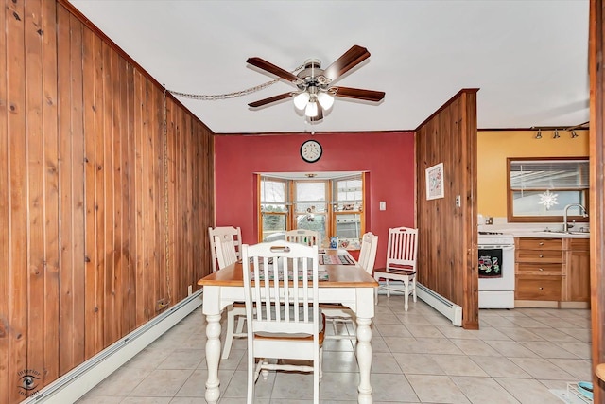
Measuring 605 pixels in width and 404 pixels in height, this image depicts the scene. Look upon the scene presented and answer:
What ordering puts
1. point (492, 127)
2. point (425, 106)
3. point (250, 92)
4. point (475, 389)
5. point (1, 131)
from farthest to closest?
point (492, 127)
point (425, 106)
point (250, 92)
point (475, 389)
point (1, 131)

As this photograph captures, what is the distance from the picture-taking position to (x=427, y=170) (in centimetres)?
413

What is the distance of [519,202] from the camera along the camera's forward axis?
440 centimetres

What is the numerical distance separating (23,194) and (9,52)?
0.71 metres

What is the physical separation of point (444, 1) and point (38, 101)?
2.42m

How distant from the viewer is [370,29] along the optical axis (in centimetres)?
205

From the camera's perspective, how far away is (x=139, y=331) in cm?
254

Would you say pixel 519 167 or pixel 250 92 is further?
pixel 519 167

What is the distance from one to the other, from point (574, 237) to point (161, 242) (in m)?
4.88

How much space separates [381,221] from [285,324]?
3.21 meters

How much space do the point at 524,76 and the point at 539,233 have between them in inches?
84.8

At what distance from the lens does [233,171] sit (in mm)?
4680

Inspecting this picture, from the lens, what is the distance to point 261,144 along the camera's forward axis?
467 centimetres

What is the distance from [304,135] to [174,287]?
2834 mm

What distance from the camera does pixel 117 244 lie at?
2.28 meters

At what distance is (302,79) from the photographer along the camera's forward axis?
7.00 feet

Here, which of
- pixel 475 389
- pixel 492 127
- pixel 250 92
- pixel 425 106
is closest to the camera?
pixel 475 389

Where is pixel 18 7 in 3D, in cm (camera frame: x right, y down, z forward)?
(-146, -100, 151)

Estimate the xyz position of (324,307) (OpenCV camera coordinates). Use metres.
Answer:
(0.18, 0.83, 2.33)

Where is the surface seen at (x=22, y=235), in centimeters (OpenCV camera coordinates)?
(-143, 17, 150)

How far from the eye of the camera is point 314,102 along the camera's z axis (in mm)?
2299

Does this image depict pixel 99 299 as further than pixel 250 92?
No

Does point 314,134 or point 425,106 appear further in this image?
point 314,134
